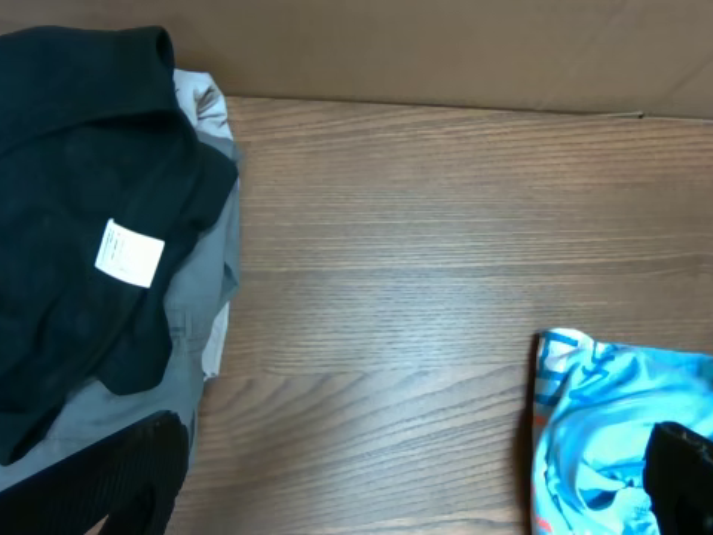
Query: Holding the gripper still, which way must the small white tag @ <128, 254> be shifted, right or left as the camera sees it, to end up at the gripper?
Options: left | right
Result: right
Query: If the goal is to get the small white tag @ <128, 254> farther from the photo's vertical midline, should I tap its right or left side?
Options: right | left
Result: right
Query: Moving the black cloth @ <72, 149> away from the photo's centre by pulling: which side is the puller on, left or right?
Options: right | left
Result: left
